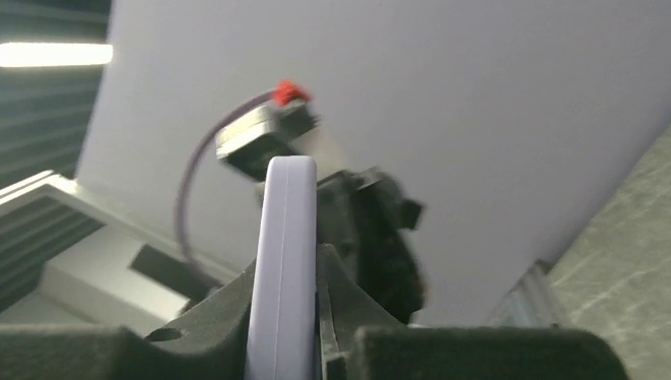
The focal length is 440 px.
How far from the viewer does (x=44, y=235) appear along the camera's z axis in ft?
10.47

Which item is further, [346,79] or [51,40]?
[51,40]

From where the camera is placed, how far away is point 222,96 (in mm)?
777

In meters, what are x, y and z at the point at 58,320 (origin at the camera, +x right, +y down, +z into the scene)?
(-2.079, 0.978, 3.182)

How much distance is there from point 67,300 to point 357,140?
3.39m

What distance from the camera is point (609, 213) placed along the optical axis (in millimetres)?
684

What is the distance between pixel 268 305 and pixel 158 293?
3639 mm

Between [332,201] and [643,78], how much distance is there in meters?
0.64

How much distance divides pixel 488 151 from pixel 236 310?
2.361 ft

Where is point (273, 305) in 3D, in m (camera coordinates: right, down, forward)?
(-0.012, 0.022, 0.083)

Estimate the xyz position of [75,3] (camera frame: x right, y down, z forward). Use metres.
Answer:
(-1.581, -1.132, 2.600)

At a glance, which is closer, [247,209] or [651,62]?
[651,62]

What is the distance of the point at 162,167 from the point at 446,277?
582 millimetres

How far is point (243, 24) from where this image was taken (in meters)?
0.73

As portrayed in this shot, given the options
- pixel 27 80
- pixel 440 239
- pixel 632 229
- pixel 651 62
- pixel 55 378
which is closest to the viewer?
pixel 55 378

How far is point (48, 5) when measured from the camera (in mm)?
2424

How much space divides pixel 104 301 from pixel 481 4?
340.4cm

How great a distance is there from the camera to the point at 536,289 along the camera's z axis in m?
0.76

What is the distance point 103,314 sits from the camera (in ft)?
10.68

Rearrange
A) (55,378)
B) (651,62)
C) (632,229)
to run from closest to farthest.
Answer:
(55,378) → (632,229) → (651,62)

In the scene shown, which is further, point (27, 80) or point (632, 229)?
point (27, 80)

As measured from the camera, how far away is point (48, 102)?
8.995 feet

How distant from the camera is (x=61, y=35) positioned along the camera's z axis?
260.3cm
